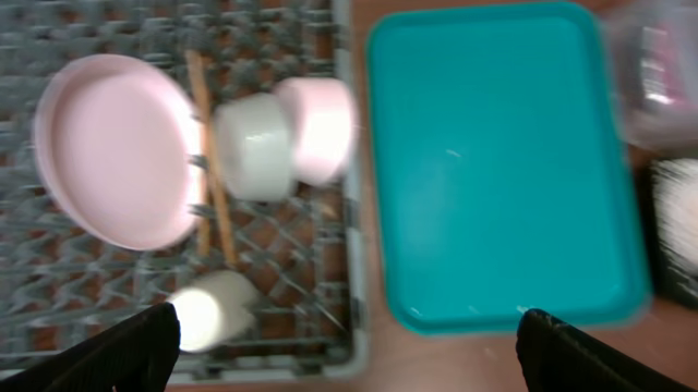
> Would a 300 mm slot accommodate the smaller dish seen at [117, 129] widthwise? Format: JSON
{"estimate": true}
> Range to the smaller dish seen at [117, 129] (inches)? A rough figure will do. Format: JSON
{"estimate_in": 13}
